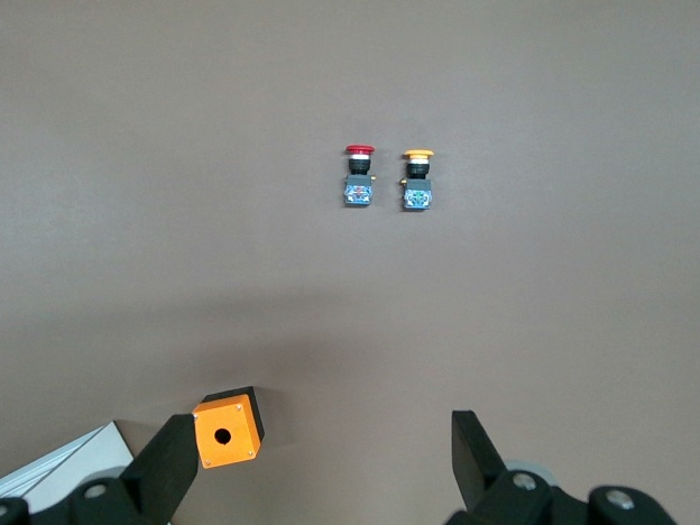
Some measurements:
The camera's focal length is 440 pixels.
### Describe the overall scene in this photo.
Two small push-button switches, one with a red top and one with a yellow top, lie side by side on a plain grey surface. Black gripper parts reach in from the bottom edge, and an orange block with a dark round hole sits near the left one. Part of a white object shows in the lower left corner.

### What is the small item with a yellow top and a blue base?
A push-button switch

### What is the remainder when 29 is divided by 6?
The remainder is 5.

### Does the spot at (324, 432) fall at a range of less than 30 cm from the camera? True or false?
false

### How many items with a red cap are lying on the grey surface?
There is one item with a red cap.

